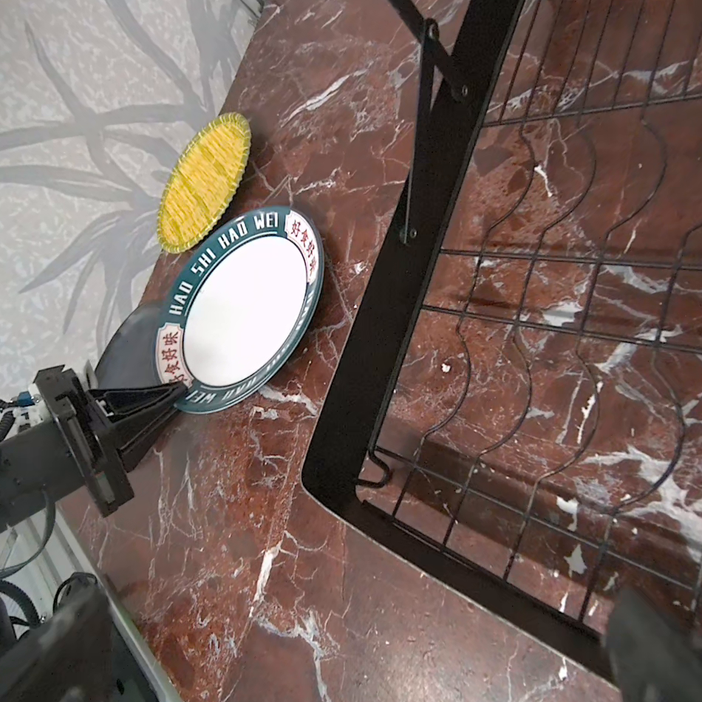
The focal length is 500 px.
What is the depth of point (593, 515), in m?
0.249
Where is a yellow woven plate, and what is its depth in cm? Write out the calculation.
Position in the image: (205, 179)
Opposite edges: (167, 252), (240, 113)
Size in pixels = √((240 − 167)² + (252 − 113)²) = 157 px
Physical size ≈ 18.1 cm
Distance from the camera = focal length × physical size ÷ size in pixels = 500 × 18.1 ÷ 157 = 57.6 cm
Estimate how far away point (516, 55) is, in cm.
38.0
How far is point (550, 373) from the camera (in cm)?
28.6
